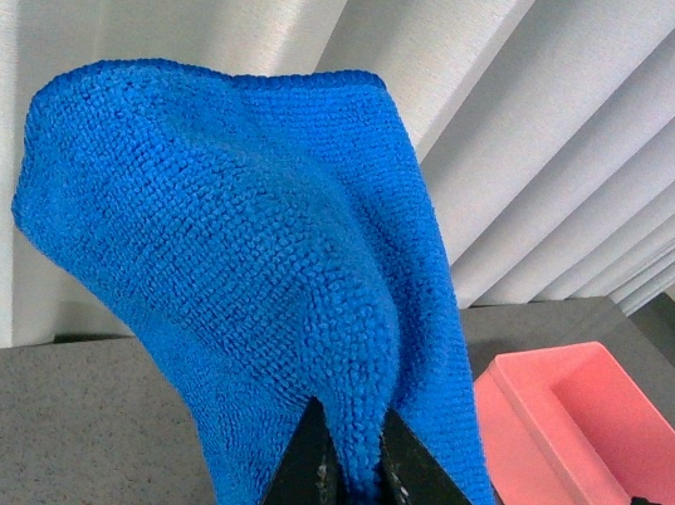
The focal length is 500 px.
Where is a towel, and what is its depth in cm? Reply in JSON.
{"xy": [259, 271], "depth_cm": 9.6}
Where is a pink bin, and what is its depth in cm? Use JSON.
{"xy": [573, 441], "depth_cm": 71.2}
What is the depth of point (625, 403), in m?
0.681
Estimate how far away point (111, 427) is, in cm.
45.1
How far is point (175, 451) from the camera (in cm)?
46.0
